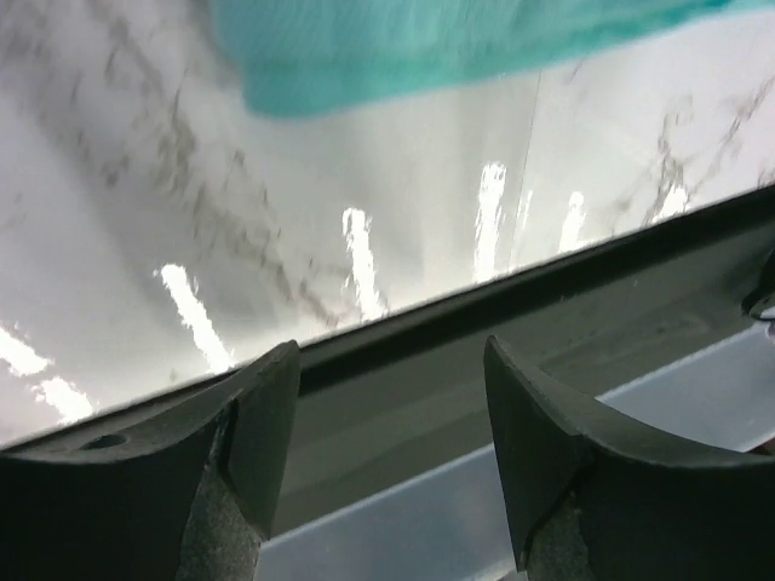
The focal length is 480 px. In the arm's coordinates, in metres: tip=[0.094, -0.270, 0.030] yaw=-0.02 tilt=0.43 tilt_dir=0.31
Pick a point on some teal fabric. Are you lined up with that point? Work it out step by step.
Teal fabric: pixel (310, 57)
Where the gripper would land: (361, 302)
Gap right in the image ≈ -0.010 m
Gap up in the image ≈ 0.083 m
Image right, in the arm's axes = (cos(yaw), sin(yaw)) = (cos(-0.02), sin(-0.02)) = (1.000, -0.020)
Image up, in the arm's axes = (-sin(yaw), cos(yaw)) = (0.020, 1.000)
Move = gap right · image right + gap up · image up = -0.010 · (1.000, -0.020) + 0.083 · (0.020, 1.000) = (-0.008, 0.083) m
New position = tip + move = (0.094, -0.270) + (-0.008, 0.083) = (0.086, -0.187) m
Distance to move = √((-0.008)² + 0.083²) = 0.083 m
Lined up (within 0.02 m)? 0.083 ≥ 0.02, so no
